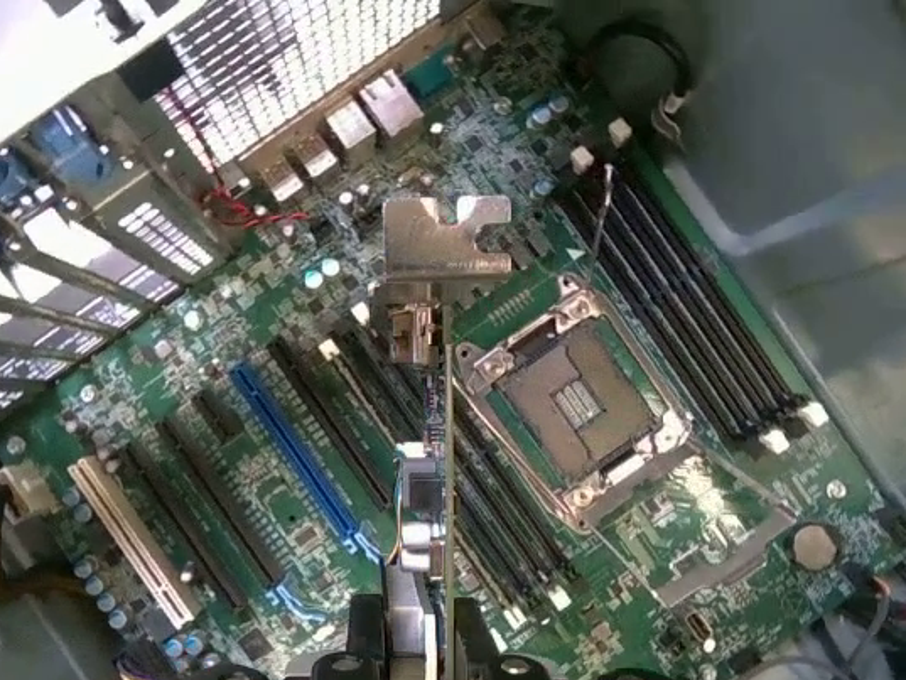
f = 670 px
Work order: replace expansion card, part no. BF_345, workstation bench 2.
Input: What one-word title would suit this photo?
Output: Motherboard
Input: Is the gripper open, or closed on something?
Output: Closed on a card
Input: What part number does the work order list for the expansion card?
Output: BF_345
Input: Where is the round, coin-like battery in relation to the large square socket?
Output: The round battery is to the lower right of the square socket.
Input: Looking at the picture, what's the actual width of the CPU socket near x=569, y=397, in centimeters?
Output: ~7.5 centimeters.
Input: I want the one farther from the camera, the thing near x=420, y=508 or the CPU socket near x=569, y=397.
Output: The CPU socket.
